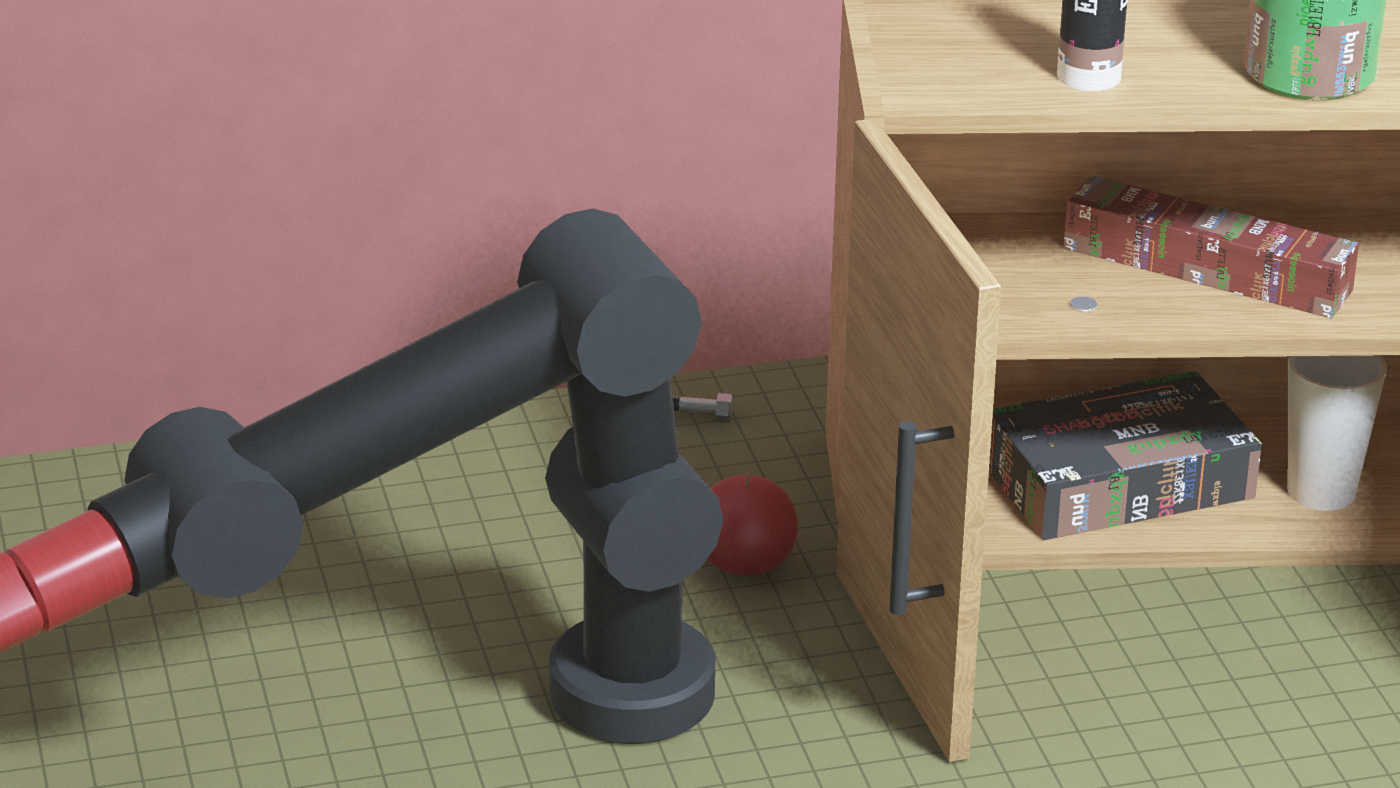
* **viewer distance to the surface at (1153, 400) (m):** 2.68
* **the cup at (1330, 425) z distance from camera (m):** 2.61
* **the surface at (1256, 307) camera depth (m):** 2.55
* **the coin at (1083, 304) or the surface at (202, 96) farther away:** surface at (202, 96)
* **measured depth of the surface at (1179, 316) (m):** 2.54
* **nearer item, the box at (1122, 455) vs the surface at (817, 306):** box at (1122, 455)
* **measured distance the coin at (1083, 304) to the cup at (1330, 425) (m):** 0.21
